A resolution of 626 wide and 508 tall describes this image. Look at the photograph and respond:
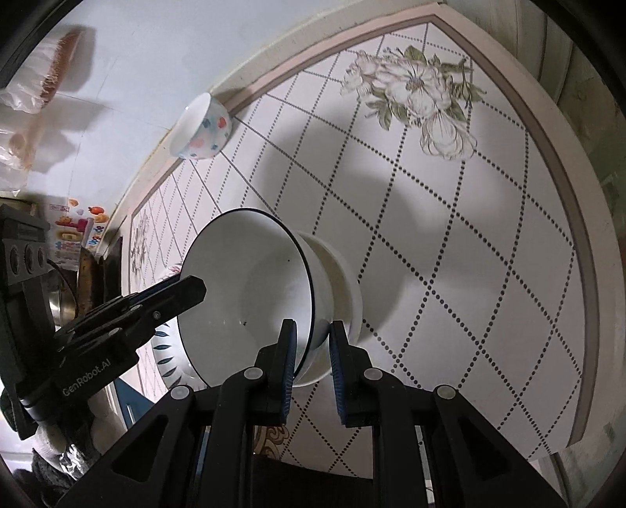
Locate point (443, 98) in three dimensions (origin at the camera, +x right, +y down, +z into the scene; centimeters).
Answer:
(12.1, -15.4, 16.0)

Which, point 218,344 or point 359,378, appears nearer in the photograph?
point 359,378

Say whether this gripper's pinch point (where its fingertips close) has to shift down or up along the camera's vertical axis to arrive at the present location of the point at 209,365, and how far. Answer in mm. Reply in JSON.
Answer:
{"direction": "down", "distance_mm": 32}

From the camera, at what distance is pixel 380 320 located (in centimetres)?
18.1

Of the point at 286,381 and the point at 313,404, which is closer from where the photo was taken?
the point at 286,381

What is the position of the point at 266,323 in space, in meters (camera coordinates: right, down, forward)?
(-0.033, 0.043, 0.175)

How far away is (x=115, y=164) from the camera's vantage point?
0.392 metres

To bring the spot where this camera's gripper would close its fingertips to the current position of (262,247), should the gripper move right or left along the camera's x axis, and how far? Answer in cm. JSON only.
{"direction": "left", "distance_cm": 3.5}

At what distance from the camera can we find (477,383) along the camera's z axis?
0.134 metres

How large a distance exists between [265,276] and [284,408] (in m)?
0.117

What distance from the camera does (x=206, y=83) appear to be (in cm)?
29.1

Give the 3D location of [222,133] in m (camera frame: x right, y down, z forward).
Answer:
(-0.128, -0.188, 0.294)

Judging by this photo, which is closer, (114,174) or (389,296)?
(389,296)

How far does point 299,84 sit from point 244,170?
0.450 ft

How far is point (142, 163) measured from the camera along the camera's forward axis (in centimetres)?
43.1

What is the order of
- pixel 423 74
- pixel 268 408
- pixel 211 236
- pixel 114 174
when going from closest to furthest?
pixel 268 408 → pixel 211 236 → pixel 423 74 → pixel 114 174

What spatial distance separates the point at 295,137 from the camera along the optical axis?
0.244 m

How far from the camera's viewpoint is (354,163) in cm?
20.4

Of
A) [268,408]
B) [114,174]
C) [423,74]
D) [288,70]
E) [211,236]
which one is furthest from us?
[114,174]

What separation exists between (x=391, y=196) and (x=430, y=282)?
0.075 meters

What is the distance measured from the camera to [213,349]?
155 mm

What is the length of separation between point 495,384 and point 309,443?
0.603 ft

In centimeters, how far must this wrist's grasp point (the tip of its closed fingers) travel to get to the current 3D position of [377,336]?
7.5

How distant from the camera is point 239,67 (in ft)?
0.891

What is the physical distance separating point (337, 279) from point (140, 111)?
45.9 centimetres

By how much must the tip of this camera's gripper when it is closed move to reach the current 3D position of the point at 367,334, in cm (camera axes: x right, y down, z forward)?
(4.4, 1.9, 5.6)
